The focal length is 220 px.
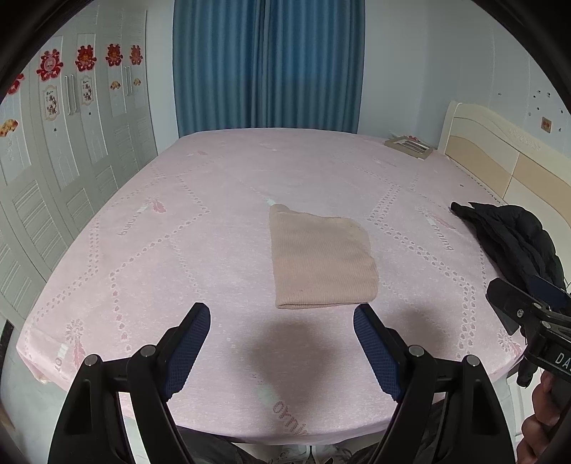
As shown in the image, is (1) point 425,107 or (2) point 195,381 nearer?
(2) point 195,381

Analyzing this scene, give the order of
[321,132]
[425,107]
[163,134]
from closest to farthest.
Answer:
[321,132] < [425,107] < [163,134]

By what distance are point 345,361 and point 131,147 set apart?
2355 millimetres

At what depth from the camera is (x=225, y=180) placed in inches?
30.94

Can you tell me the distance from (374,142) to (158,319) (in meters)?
1.619

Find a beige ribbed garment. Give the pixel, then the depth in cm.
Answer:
(319,259), 45.4 cm

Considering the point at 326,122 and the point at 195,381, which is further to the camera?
the point at 326,122

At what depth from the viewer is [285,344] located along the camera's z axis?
1.093 ft

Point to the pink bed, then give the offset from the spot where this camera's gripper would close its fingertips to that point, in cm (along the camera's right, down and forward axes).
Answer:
[214,221], offset (-18.8, -10.8, 45.6)

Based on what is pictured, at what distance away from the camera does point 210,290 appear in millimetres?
415

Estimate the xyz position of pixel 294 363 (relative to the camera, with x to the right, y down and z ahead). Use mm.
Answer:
(19, 181, 310)

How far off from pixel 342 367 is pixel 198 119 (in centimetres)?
240.4

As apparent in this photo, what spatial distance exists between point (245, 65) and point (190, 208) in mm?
1860

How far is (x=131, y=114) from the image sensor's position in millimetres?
1463

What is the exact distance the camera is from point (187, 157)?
1.019 metres

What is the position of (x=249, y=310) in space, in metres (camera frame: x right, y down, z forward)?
(-0.060, 0.112, 0.382)

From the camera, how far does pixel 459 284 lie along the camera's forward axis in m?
0.430

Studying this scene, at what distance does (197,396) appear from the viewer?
0.854 feet

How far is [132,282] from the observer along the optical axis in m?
0.414
